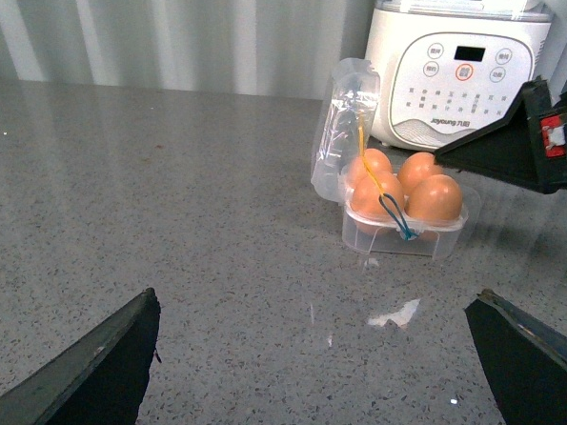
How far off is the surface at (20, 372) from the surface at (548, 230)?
Approximately 45.4 cm
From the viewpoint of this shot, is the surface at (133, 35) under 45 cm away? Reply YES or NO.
NO
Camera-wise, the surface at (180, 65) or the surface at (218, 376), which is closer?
The surface at (218, 376)
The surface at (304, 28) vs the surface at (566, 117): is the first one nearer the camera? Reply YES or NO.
NO
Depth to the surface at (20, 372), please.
Approximately 21.2 cm
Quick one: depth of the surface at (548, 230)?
Approximately 37.9 cm
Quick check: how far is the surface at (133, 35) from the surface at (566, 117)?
Approximately 71.9 cm
